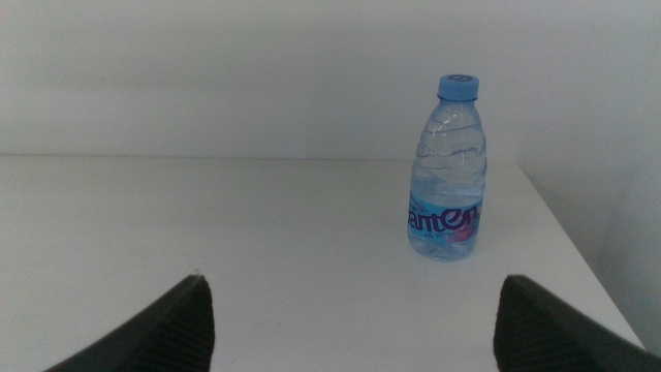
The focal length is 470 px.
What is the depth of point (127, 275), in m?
0.42
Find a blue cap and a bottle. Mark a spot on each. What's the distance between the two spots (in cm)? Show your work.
Blue cap: at (458, 86), depth ≈ 37.8 cm
Bottle: at (448, 171), depth ≈ 40.4 cm
Offset across the image ≈ 6.7 cm
Depth offset = 40.4 − 37.8 = 2.6 cm
Distance = √(offset across the image² + depth offset²) = √(6.7² + 2.6²) = 7.2 cm
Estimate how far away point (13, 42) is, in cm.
60.1
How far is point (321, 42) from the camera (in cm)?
57.8
